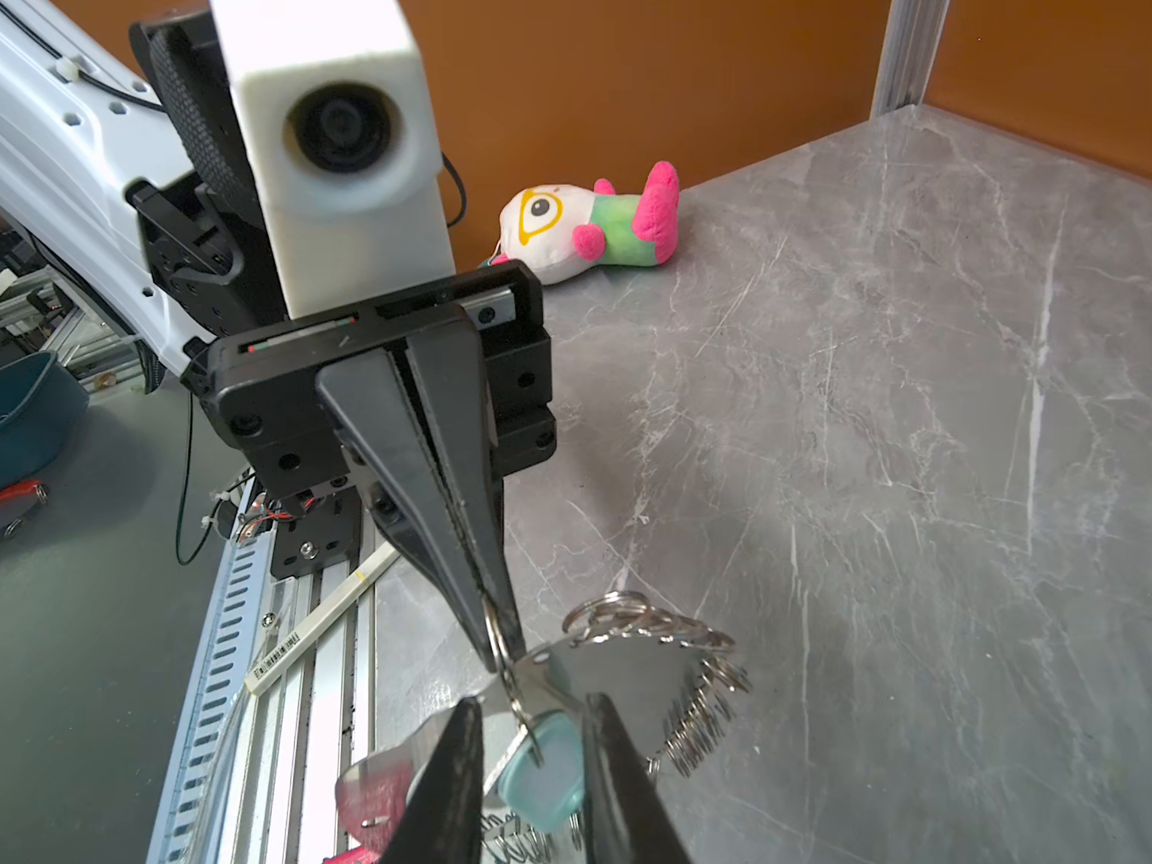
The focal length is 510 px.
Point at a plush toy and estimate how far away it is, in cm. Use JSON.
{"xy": [566, 230], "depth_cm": 49.7}
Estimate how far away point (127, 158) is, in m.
0.223
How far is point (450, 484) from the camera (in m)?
0.121
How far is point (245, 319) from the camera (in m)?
0.229
